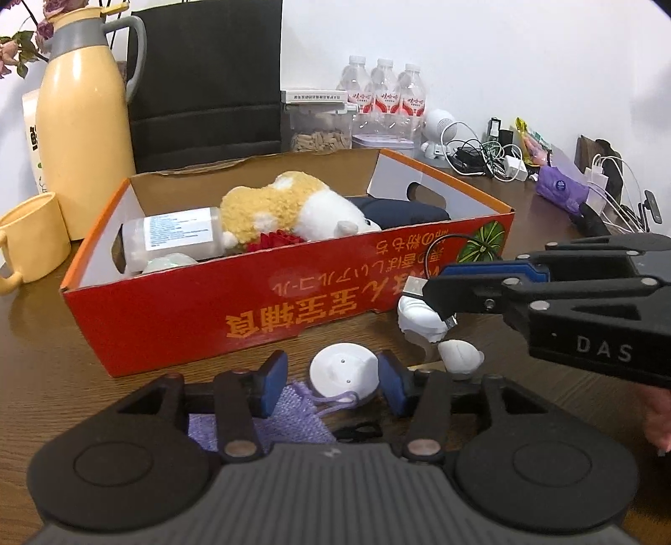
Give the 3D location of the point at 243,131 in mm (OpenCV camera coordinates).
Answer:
(-143, -234, 443)

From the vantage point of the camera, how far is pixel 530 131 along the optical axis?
2.309 feet

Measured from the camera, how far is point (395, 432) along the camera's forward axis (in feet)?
0.480

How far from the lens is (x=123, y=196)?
0.249 meters

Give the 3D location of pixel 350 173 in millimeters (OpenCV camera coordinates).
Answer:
(22, -139, 396)

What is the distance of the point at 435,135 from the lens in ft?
1.964

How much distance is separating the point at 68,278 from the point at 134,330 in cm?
4.9

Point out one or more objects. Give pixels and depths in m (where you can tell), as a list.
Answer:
- bottle (176, 235): 0.215 m
- table (63, 369)
- purple cloth (289, 415): 0.132 m

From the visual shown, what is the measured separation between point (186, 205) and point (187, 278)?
0.752 feet

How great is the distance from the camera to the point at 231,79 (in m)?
0.391

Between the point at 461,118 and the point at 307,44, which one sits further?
the point at 461,118

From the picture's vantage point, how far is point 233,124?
43.3cm

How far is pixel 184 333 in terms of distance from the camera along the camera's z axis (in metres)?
0.160

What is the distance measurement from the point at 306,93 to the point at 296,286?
0.360m

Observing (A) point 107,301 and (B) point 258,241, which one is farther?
(B) point 258,241

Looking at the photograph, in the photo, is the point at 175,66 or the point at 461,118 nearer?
the point at 175,66

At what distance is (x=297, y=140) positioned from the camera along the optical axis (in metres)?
0.470
